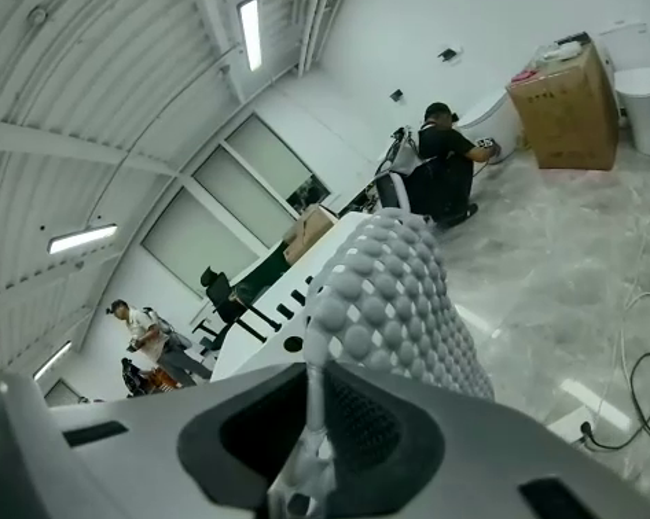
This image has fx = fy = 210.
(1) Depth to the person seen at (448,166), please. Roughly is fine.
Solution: 118 cm
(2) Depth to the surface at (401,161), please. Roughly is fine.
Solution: 120 cm
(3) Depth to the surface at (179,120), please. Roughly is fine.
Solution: 224 cm
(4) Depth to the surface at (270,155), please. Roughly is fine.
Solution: 358 cm
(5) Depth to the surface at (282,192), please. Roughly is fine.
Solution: 380 cm
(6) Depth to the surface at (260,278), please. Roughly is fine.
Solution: 331 cm
